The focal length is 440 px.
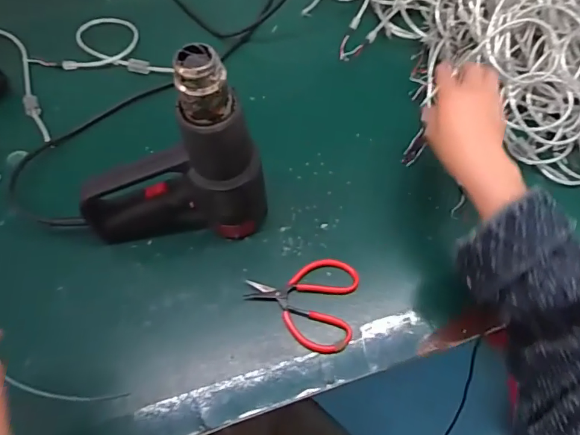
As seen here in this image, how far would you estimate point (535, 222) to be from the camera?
1.164 feet

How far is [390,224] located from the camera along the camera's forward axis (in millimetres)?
539

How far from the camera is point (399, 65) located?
604 millimetres

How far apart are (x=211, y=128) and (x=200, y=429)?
0.906 ft

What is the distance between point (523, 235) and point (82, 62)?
576 mm

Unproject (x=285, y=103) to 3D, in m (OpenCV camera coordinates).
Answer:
(-0.005, -0.151, 0.590)

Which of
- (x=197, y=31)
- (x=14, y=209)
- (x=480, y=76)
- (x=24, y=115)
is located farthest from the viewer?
(x=197, y=31)

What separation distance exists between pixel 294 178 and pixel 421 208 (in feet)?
0.52

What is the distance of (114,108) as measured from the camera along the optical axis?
589 millimetres

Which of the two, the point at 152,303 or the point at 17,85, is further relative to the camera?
the point at 17,85

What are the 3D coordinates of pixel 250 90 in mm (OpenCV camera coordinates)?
(-52, -168, 593)

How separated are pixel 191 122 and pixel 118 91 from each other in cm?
29.6

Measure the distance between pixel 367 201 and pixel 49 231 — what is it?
14.38 inches

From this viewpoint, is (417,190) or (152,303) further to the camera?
(417,190)

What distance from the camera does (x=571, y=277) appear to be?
34.5cm

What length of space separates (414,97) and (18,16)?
0.56 meters

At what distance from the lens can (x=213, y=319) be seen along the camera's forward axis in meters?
0.46

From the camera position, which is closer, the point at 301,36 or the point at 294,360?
the point at 294,360

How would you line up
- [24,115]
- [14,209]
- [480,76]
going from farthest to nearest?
[24,115], [14,209], [480,76]

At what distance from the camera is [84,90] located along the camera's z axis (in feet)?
1.95

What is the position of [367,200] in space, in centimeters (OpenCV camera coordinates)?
(9.7, -2.0, 54.6)

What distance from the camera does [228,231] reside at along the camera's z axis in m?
0.48

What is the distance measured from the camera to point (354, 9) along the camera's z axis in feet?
2.16
